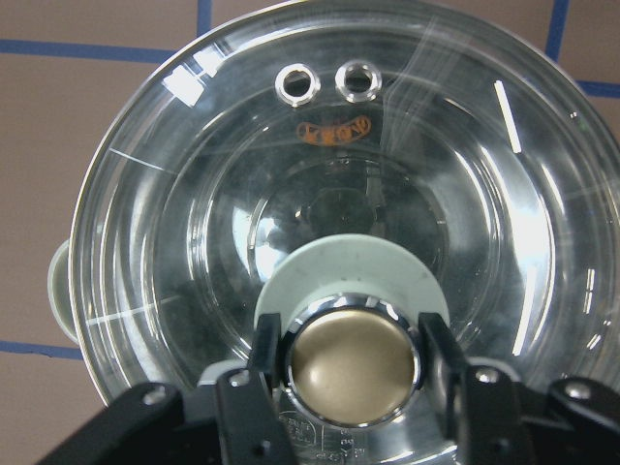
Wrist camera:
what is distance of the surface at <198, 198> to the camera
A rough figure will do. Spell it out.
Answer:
Twenty-two centimetres
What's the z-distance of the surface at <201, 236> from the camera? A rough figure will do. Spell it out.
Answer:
Twenty-three centimetres
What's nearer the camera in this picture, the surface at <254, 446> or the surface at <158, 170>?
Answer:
The surface at <254, 446>
